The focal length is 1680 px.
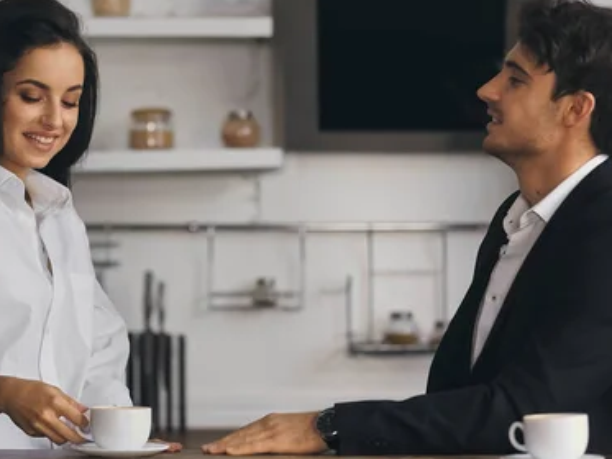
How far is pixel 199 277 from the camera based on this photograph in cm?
449

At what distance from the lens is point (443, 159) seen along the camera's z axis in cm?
450

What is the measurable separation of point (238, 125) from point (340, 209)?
399mm

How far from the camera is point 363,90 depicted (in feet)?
14.3

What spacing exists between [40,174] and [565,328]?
2.86ft

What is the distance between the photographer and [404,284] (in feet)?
14.8

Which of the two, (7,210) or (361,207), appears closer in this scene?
(7,210)

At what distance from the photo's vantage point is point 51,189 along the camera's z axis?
2585mm

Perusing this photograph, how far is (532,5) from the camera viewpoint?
258 cm

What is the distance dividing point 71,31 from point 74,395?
1.81 feet

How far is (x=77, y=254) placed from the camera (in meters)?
2.59

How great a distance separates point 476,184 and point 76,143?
1998mm

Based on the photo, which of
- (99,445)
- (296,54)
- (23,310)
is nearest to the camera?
(99,445)

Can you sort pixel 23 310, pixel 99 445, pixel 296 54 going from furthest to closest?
pixel 296 54, pixel 23 310, pixel 99 445

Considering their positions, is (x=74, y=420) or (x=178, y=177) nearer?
(x=74, y=420)

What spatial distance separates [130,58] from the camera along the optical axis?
4.44 m

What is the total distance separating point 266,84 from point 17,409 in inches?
94.8

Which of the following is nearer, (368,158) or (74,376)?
(74,376)

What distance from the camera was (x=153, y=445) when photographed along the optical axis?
2.06 metres

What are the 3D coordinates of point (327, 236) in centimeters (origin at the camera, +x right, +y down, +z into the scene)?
(6, 2, 450)

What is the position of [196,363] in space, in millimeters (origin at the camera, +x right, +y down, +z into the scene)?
(-295, 359, 4503)

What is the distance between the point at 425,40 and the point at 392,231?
528 millimetres

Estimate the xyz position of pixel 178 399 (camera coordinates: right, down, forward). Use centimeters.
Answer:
(-34, 45, 443)
